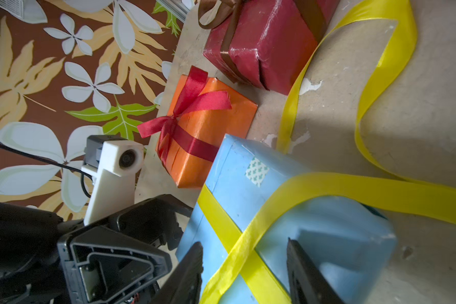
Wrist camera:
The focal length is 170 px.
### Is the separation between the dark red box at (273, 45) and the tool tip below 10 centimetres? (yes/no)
No.

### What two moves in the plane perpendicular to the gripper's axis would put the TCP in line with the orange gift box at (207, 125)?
Left 4.7 centimetres / up 2.3 centimetres.

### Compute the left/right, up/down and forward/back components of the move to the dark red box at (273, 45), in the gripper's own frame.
Right 2.6 centimetres / up 10.0 centimetres / forward 12.8 centimetres.

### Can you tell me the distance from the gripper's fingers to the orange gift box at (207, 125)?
Approximately 14.8 centimetres.

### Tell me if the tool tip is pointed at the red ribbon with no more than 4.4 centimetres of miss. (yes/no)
No.

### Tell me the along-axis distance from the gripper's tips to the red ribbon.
Approximately 14.2 centimetres.

